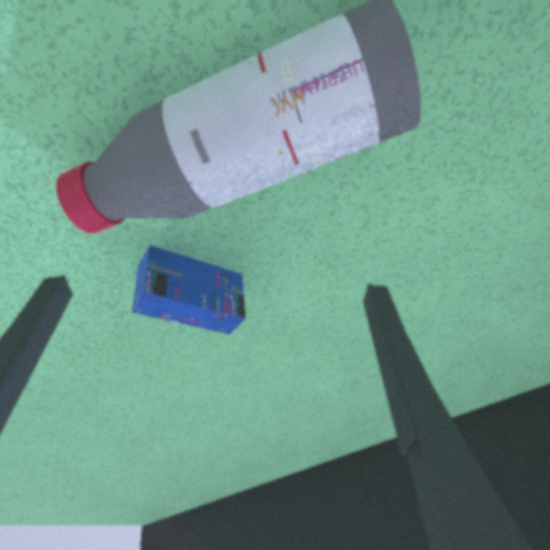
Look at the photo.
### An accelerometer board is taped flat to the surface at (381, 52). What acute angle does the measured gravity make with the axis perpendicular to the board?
Roughly 44 degrees

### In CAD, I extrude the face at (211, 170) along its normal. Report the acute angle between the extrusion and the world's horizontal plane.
Roughly 79 degrees

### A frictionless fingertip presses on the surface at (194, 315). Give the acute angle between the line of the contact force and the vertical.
Roughly 1 degree

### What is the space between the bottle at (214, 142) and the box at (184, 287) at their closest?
Roughly 4.1cm

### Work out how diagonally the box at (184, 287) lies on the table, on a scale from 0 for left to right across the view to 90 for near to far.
Roughly 34 degrees

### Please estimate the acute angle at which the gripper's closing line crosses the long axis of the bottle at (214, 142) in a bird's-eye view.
Roughly 23 degrees

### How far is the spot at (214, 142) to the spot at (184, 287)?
Roughly 11.0cm

